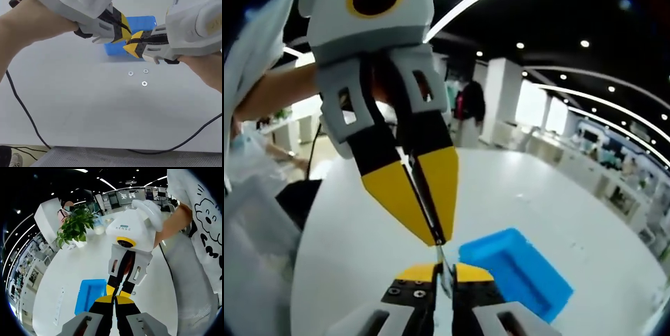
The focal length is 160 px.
Does the camera see the tweezers at pixel x=420, y=184 from a shorter distance than the spot at x=572, y=160? Answer in JSON.
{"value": true}
Is the spot at x=383, y=168 nearer to the camera than the spot at x=546, y=98, or the other way round? Answer in JSON.
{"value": "spot at x=383, y=168"}
I want to know how far the spot at x=480, y=212 is from the camera. I need it in cm. Answer in JSON.
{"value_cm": 39.1}
Tell me the distance from the viewpoint to the spot at x=333, y=94. I need it in cm. Answer in JSON.
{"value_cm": 7.3}
depth check: the spot at x=360, y=55 beyond the spot at x=514, y=90? Answer in JSON.
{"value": false}
Now find how far the spot at x=360, y=55 is from the tweezers at pixel x=420, y=184. I need it in cm. Answer in JSON.
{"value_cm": 9.4}
